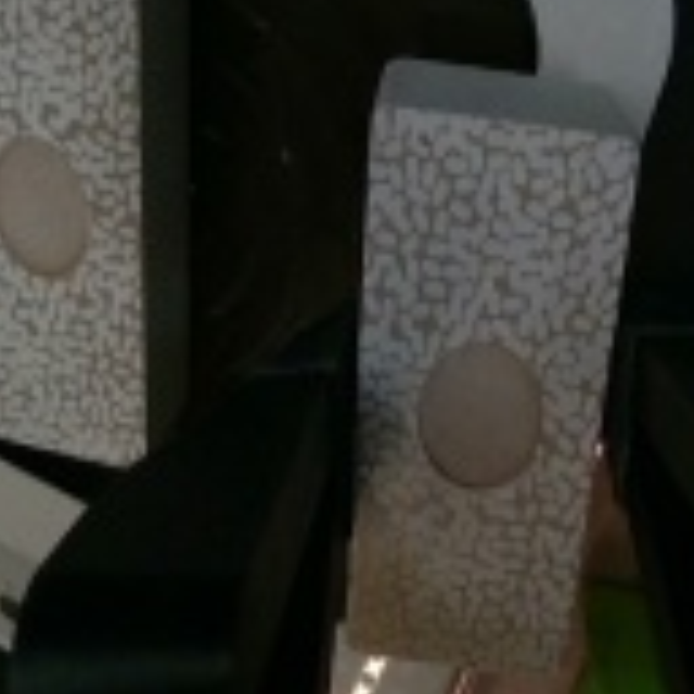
### In this picture, how far from the camera is the white speckled block at pixel (x=485, y=376)?
123 mm

### Say how far the surface at (x=203, y=67) is from the white speckled block at pixel (x=485, y=376).
69 mm

### Farther one, the surface at (x=214, y=642) or the surface at (x=203, y=67)?
The surface at (x=203, y=67)

### Could you check if the surface at (x=431, y=463) is closer to the camera than 200 mm?
Yep

### Distance of the surface at (x=349, y=252) from the lens?
161 mm

### Say the depth of the surface at (x=165, y=403).
165 mm

